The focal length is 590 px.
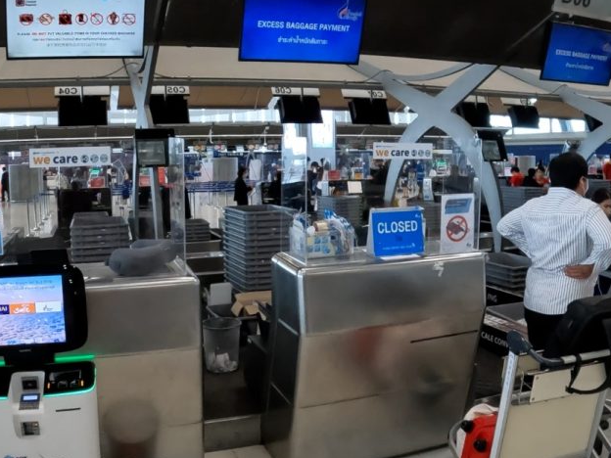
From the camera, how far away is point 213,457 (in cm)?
375

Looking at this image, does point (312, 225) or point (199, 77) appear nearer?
point (312, 225)

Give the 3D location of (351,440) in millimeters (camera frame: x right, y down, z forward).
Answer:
(270, 1265, 3578)

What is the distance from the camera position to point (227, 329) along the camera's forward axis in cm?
463

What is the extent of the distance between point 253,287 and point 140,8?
2.83 metres

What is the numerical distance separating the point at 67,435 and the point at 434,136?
11688mm

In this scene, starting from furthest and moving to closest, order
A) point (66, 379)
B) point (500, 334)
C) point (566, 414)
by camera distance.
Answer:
point (500, 334)
point (566, 414)
point (66, 379)

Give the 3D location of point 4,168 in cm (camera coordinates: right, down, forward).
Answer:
(-248, -50, 480)

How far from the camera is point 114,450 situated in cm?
309

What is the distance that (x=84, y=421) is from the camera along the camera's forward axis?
2.31 m

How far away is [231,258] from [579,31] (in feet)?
15.4

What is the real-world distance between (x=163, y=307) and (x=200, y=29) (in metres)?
4.43

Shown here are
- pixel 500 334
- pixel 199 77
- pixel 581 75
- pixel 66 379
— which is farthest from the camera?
pixel 199 77

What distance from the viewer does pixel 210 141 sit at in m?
23.5

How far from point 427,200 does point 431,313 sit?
1420mm

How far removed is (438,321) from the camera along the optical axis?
3619 millimetres

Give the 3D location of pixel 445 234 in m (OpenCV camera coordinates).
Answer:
(0.88, 0.03, 3.74)

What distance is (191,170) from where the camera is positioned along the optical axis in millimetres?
18348

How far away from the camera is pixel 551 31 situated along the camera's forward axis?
21.6ft

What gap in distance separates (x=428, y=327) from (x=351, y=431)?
77 centimetres

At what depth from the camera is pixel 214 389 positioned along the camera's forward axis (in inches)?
171

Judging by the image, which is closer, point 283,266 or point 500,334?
point 283,266
